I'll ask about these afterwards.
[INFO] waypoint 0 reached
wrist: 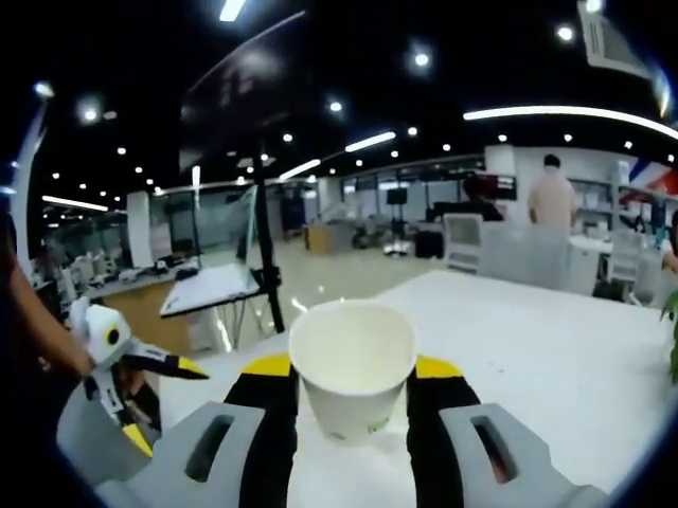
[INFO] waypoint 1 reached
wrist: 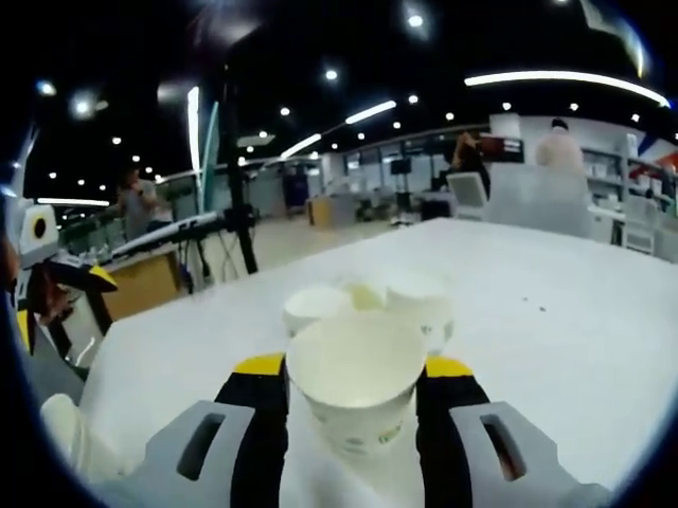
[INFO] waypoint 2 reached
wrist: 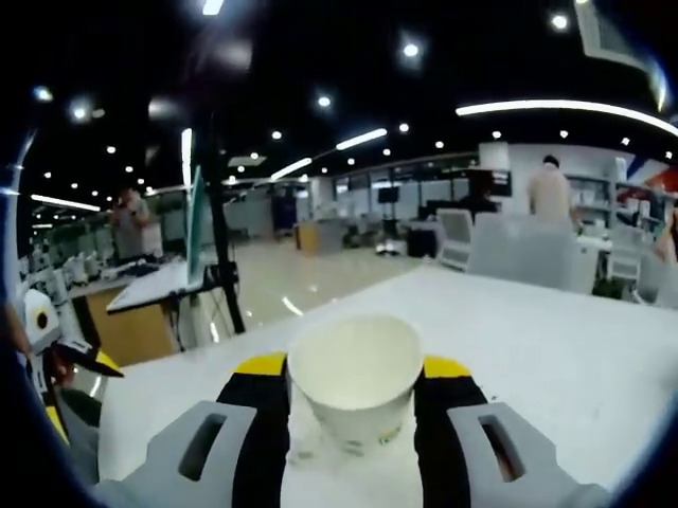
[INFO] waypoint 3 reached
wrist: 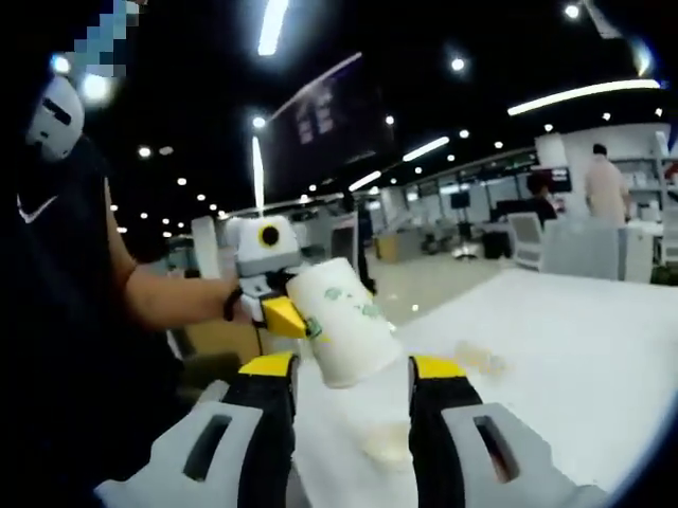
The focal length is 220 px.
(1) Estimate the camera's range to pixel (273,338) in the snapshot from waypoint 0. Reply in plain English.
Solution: Depth: 1.8 ft.
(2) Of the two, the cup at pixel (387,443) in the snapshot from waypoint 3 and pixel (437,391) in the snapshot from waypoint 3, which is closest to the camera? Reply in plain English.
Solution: Pixel (437,391) in the snapshot from waypoint 3, it seems.
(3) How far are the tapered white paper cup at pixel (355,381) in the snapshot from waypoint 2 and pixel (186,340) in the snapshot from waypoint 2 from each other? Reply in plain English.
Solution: They're about 6.8 ft apart.
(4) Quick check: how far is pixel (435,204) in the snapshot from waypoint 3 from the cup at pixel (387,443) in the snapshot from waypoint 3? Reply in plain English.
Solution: 18.6 ft
